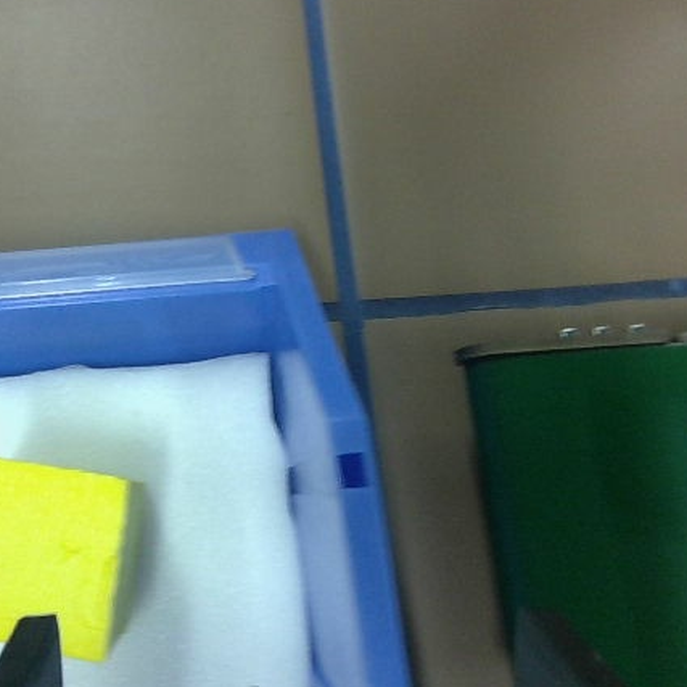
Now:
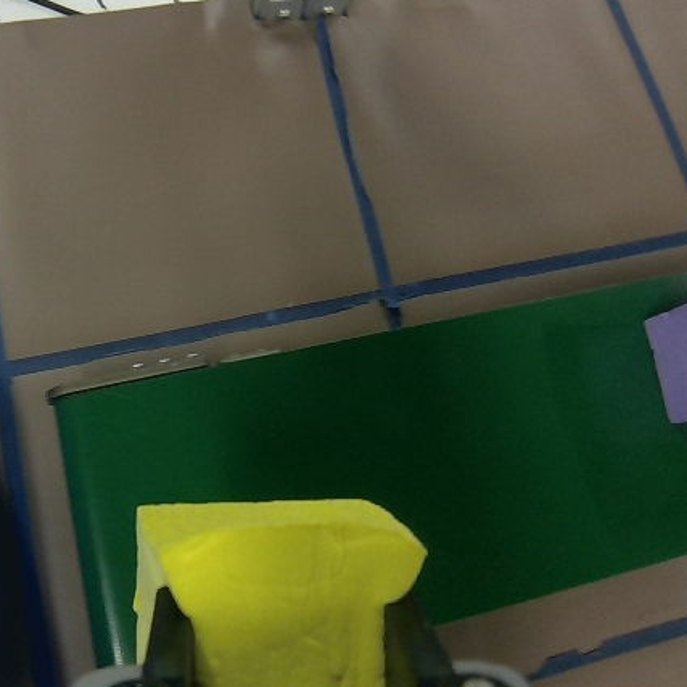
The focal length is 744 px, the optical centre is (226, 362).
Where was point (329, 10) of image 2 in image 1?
out of view
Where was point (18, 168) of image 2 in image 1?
[380, 69]
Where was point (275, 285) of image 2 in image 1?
[684, 247]
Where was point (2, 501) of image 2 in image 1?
hidden
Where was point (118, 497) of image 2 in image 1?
[545, 492]
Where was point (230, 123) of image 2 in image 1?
[640, 39]
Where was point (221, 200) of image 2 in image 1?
[622, 133]
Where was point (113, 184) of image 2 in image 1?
[492, 100]
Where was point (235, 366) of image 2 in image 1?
out of view
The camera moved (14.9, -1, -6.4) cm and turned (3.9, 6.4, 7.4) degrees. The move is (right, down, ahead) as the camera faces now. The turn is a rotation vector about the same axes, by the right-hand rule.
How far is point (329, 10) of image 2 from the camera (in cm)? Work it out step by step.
In image 1: out of view, so can't triangulate
Depth ≈ 51.4 cm
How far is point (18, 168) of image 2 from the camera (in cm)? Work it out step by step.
In image 1: (380, 69)
Lens distortion: small
Corrected for the turn = (380, 69) rotated by (-3.9, -6.4, -7.4) degrees = (258, 118)
Disparity in x = 258 − 18 = 240 px
Pixels from centre = 258 − 226 = 32 px
Depth = (focal length × move right − pixels from centre × move ahead) / disparity = (744 × 14.9 − 32 × (-6.4)) / 240 = (11085.6 − (-204.8)) / 240 = 11290.4 / 240 = 47.0 cm
